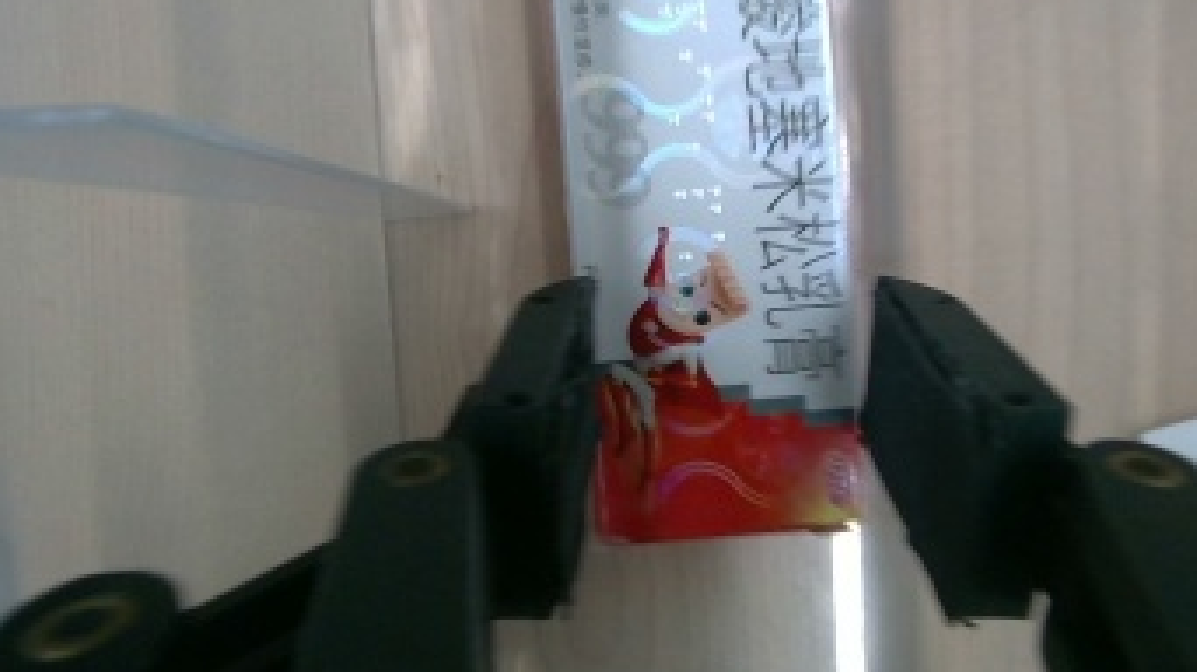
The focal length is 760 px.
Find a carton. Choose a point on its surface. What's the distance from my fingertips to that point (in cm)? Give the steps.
Where the fingertips would meet: at (730, 348), depth ~ 11.2 cm
Carton: at (701, 96), depth ~ 10.6 cm
Forward = object depth - fingertip depth = 10.6 - 11.2 = -0.6 cm
Right of the fingertips ~ -0.4 cm
Down from the fingertips ~ -3.6 cm
Distance = sqrt(forward**2 + right**2 + down**2) = sqrt((-0.6)**2 + (-0.4)**2 + (-3.6)**2) = 3.7 cm
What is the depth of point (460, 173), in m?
0.133
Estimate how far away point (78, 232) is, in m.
0.132
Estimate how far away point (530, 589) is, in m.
0.075
